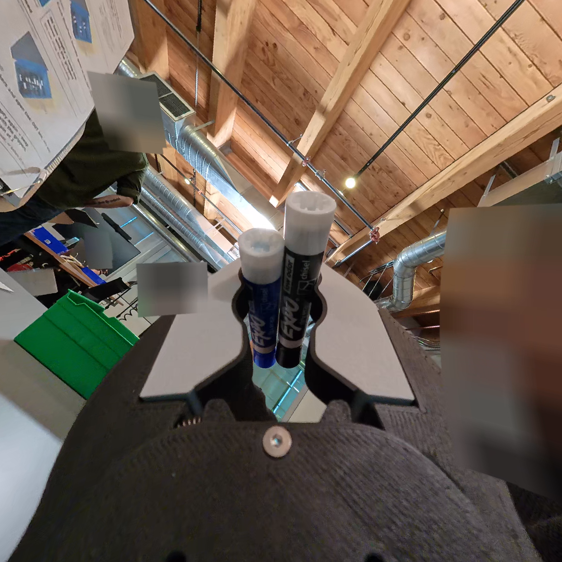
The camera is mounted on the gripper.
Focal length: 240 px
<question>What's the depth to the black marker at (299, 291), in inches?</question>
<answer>Around 4.3 in.</answer>
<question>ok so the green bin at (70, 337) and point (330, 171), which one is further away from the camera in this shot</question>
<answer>Point (330, 171) is deeper.</answer>
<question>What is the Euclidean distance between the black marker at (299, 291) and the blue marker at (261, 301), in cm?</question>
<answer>They're about 2.0 cm apart.</answer>
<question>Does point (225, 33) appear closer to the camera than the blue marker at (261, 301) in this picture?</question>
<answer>no</answer>
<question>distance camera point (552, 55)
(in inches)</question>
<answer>57.8 in, roughly.</answer>
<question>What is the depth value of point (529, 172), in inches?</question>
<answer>Close to 58.1 in.</answer>
